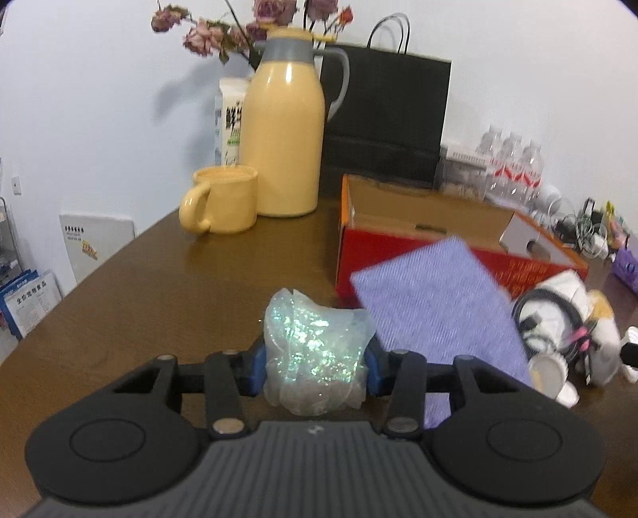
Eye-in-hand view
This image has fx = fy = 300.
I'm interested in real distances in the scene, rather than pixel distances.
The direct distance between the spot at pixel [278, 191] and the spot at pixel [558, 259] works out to 0.438 m.
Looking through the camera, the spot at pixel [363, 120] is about 0.527 m away.
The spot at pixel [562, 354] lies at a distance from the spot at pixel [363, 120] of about 0.511 m.
